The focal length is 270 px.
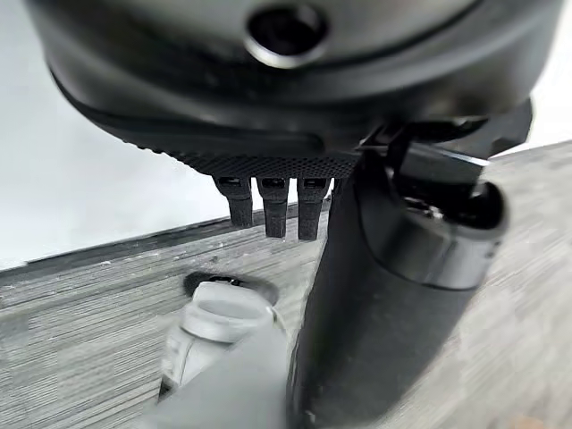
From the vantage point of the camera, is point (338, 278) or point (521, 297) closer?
point (338, 278)

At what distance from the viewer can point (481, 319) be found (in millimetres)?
918

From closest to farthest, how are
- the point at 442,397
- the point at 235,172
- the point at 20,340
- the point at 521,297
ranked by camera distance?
1. the point at 235,172
2. the point at 20,340
3. the point at 442,397
4. the point at 521,297

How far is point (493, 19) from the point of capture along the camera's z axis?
0.04 m

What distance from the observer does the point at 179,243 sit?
0.52 meters

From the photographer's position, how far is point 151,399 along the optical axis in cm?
48.4

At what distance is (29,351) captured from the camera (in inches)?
16.48

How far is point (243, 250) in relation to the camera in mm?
573

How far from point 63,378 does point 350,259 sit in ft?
1.95

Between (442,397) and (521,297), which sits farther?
(521,297)

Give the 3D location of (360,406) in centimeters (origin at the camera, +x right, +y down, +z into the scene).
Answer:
(1.7, 5.1, 7.6)

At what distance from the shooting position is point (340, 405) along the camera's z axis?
7.8 centimetres

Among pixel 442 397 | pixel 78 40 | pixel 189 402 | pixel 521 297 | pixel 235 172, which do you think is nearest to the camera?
pixel 78 40

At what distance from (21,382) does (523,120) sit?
2.149 feet

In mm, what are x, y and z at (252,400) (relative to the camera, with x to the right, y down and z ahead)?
(-23, 89, 136)

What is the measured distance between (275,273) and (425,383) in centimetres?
54.9

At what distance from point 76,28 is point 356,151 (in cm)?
5.5

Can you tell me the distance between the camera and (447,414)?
78.9 cm

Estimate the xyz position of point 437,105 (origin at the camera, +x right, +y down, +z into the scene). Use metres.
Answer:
(0.025, -0.022, 0.049)

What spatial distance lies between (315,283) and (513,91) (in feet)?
0.20

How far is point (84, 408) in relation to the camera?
0.44m

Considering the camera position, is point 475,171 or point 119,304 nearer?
point 475,171

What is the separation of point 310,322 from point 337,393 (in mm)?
20
